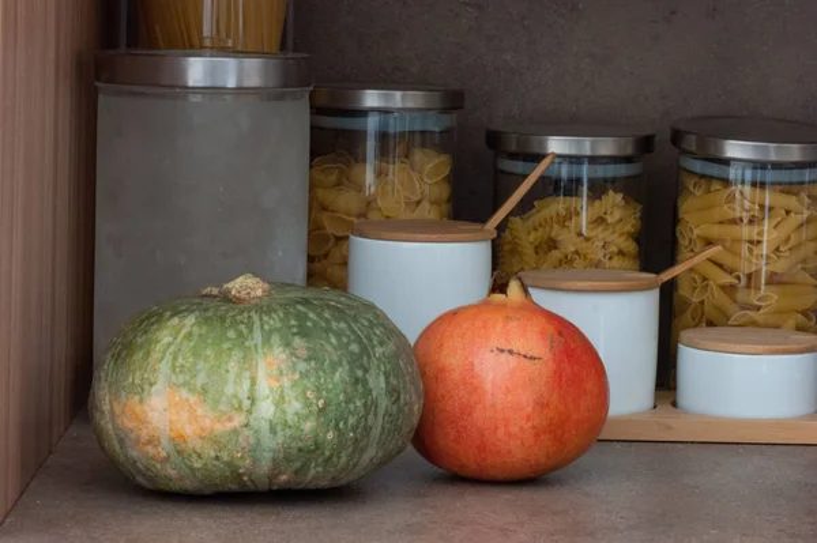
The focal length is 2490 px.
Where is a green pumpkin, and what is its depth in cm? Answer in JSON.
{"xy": [255, 389], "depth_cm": 122.9}
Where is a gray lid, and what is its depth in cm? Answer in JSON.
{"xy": [204, 68], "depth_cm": 140.6}
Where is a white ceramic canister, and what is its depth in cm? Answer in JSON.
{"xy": [420, 267], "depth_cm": 144.1}
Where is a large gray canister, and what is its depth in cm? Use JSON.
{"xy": [198, 176], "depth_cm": 144.2}
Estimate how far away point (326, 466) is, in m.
1.25
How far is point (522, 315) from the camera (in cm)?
129.4
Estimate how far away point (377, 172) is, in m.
1.56
